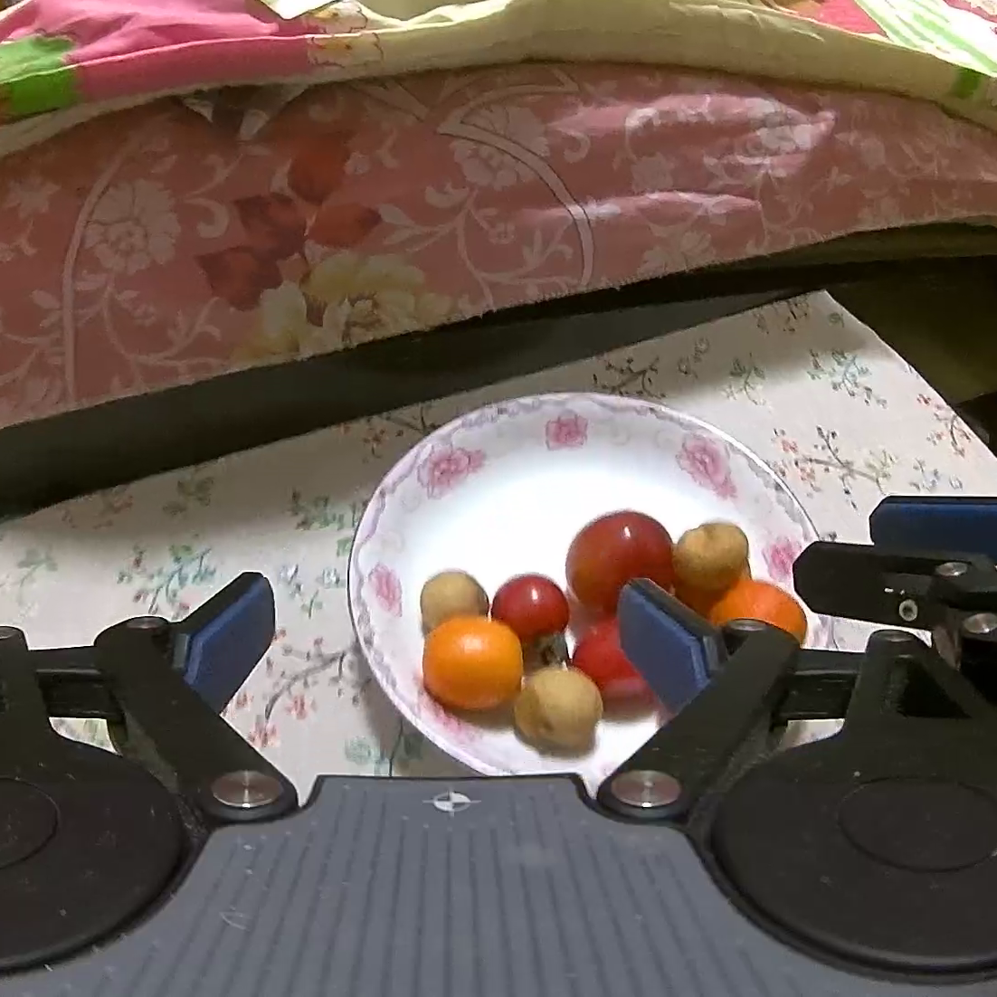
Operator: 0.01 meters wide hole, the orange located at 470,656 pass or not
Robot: No
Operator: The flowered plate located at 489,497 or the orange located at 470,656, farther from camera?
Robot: The flowered plate
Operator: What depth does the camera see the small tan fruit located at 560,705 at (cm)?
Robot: 20.2 centimeters
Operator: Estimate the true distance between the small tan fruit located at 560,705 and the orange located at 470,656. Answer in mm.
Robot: 33 millimeters
